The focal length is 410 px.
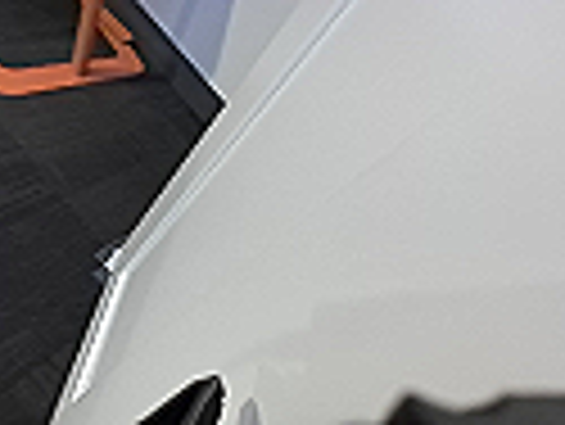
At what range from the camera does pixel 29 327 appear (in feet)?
2.176

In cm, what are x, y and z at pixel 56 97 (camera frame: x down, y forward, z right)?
(-26.4, 91.7, -51.7)

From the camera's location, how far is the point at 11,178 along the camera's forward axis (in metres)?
0.751

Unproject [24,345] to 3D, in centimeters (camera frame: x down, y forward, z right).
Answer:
(22.0, 64.7, -42.4)

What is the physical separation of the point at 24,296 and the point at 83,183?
0.266 meters

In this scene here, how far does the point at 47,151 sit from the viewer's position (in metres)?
0.828

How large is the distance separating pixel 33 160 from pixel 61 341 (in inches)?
14.37

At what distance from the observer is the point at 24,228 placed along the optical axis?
72.5 centimetres

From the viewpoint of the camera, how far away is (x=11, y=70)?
884 millimetres

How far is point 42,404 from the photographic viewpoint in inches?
24.55

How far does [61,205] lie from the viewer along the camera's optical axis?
78.8 cm

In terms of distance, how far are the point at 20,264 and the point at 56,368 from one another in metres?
0.192

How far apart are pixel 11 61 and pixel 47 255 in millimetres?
486

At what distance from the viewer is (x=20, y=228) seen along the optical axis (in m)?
0.721
